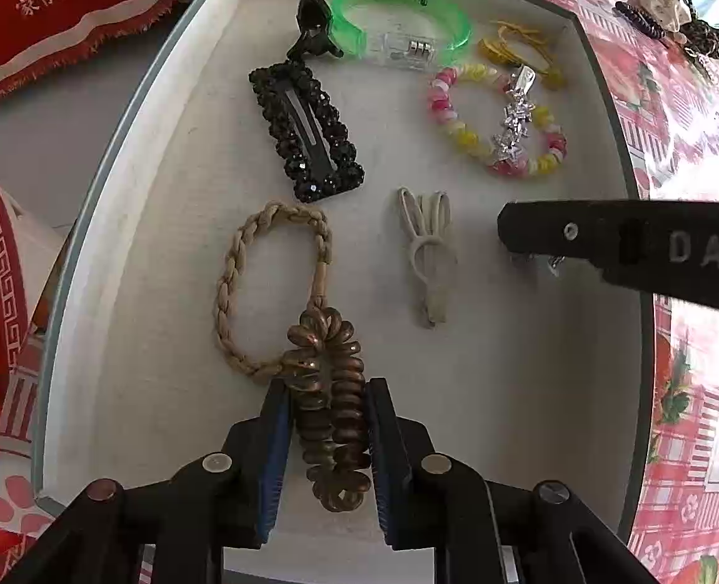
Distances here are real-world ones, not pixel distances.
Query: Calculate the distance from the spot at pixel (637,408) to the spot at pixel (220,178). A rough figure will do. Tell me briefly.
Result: ~189 mm
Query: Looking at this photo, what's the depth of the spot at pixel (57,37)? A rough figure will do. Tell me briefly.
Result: 590 mm or so.
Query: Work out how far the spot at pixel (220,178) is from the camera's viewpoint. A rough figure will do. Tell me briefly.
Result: Looks like 144 mm.
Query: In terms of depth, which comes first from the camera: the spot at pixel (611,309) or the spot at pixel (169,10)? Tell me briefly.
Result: The spot at pixel (611,309) is closer to the camera.
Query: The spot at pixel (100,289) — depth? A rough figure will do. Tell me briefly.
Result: Its depth is about 117 mm.
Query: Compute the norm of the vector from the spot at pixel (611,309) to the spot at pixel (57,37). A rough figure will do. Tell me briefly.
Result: About 1181 mm.
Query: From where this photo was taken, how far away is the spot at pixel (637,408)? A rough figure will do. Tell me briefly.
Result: Estimated at 116 mm.
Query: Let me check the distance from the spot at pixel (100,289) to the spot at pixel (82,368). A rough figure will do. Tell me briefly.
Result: Around 30 mm, point to point.
